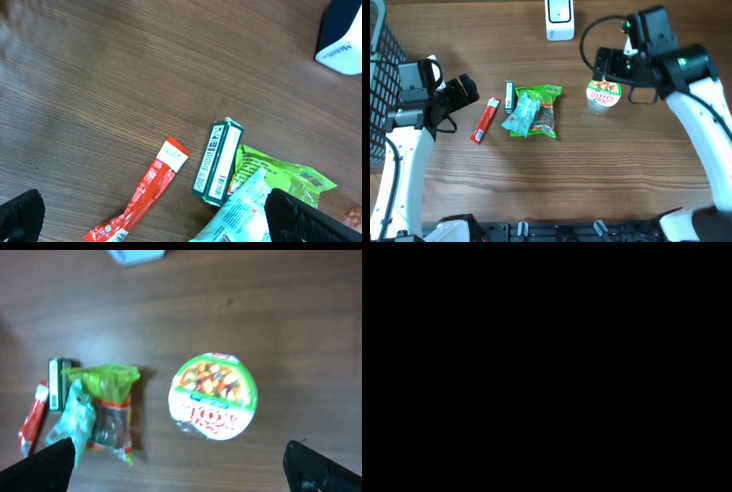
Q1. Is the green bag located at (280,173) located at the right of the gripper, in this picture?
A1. yep

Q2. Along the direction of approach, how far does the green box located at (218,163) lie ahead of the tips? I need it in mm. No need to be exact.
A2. Only counting the approach direction, the green box located at (218,163) is forward of the fingertip plane by 136 millimetres.

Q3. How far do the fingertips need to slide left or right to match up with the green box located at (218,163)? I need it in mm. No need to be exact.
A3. For the fingers to line up with the green box located at (218,163), the hand should shift 70 millimetres to the right.

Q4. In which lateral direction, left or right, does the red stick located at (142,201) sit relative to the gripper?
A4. Measured against the claw, the red stick located at (142,201) lies left.

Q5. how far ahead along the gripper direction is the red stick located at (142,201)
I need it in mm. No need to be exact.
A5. Along the tool axis, the red stick located at (142,201) sits beyond the tool tip by 111 millimetres.

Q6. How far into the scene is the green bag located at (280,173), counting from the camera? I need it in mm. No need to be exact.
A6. The green bag located at (280,173) is at a depth of 272 millimetres.

